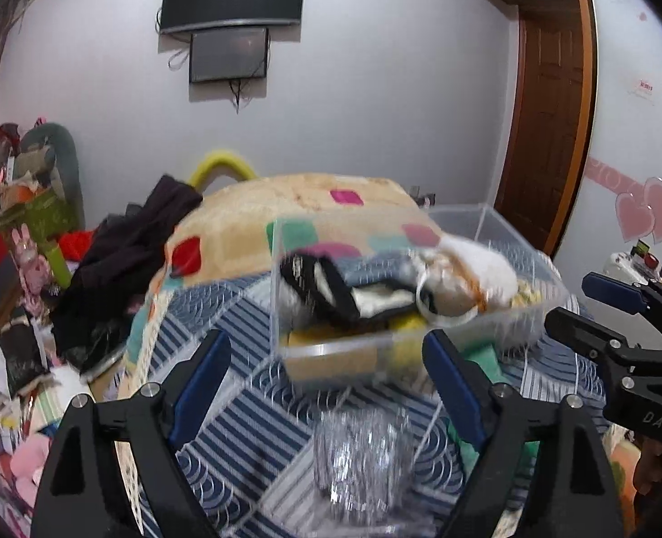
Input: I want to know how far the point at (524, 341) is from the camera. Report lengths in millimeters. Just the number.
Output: 225
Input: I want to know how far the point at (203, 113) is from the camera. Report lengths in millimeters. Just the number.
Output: 1165
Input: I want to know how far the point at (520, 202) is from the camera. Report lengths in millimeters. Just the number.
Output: 1771
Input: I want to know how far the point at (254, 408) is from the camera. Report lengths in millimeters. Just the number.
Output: 194
